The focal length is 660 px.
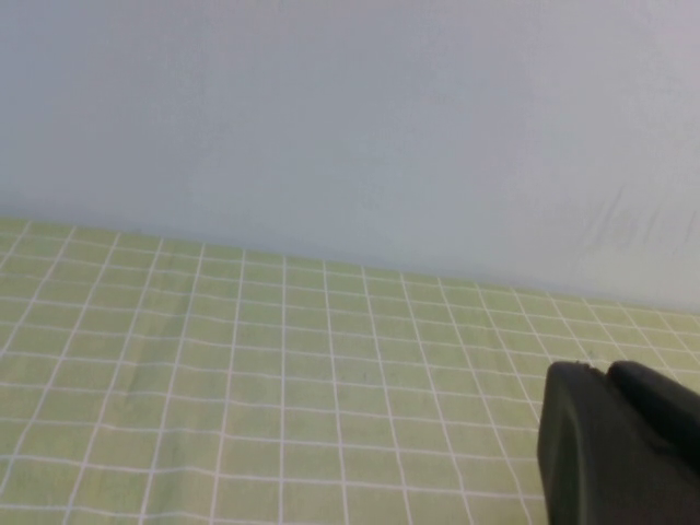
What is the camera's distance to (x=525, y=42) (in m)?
0.67

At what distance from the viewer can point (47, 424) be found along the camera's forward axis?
51.1 cm

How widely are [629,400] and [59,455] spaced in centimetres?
47.9

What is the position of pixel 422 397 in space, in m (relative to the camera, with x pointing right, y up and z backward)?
(0.072, -0.118, -0.617)

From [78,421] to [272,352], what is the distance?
0.607 ft

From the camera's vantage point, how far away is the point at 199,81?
68.1 cm

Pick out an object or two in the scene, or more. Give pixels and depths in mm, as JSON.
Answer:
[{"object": "pale wall", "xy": [350, 131], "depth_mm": 718}]

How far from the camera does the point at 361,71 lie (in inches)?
26.72

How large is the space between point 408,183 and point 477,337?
0.627 feet

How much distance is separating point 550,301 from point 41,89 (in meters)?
0.63

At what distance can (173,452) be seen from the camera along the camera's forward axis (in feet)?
1.67

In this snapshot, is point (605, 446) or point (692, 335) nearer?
point (605, 446)

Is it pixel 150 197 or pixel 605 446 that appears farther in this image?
pixel 150 197

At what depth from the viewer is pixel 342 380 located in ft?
2.03

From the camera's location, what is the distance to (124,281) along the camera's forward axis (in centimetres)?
69.4

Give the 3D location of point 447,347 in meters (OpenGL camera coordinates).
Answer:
(0.108, -0.080, -0.698)

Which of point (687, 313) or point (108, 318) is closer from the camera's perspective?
point (108, 318)

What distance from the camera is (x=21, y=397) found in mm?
530
